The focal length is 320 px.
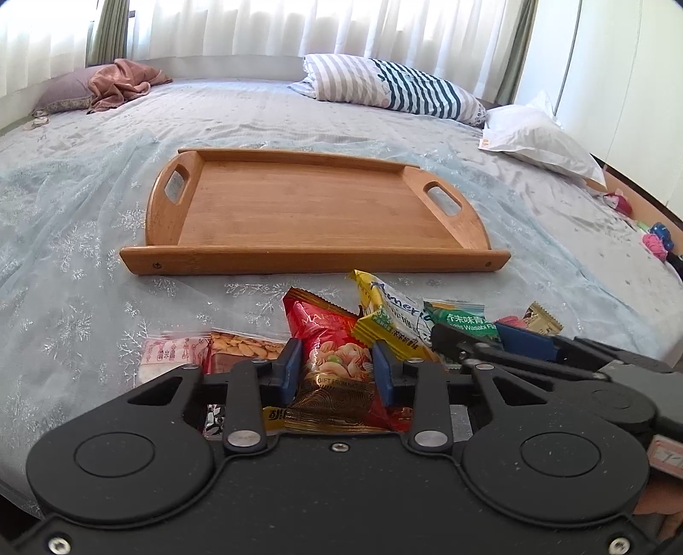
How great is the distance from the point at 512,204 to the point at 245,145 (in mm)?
470

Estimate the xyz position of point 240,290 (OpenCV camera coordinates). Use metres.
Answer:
(-0.076, 0.016, 0.234)

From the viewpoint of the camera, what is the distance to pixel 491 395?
0.248 feet

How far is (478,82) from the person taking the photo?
159.0 cm

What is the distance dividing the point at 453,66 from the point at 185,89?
4.808 feet

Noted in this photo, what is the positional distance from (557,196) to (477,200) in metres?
0.455

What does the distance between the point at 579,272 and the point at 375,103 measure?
3.495 feet

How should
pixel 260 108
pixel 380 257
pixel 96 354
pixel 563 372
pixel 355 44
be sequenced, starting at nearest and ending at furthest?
pixel 563 372 → pixel 96 354 → pixel 380 257 → pixel 260 108 → pixel 355 44

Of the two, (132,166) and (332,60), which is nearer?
(132,166)

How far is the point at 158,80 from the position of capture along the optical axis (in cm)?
115.4

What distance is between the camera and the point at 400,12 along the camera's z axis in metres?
1.301

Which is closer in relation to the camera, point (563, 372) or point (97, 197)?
point (563, 372)

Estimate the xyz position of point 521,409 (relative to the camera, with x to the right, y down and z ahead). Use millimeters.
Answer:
(45, 35, 64)

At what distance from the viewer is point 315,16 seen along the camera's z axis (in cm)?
126.5

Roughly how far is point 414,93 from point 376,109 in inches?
9.89

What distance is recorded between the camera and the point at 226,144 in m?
0.499

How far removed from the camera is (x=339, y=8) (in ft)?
4.121

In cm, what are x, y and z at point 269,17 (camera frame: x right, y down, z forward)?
(-36.7, -130.0, 123.8)

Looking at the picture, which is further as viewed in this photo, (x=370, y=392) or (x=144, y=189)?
(x=144, y=189)

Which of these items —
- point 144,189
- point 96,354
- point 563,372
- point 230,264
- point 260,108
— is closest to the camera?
point 563,372

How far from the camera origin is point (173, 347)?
156 mm

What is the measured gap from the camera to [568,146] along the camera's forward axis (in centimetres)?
86.8

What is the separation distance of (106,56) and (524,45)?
2324mm
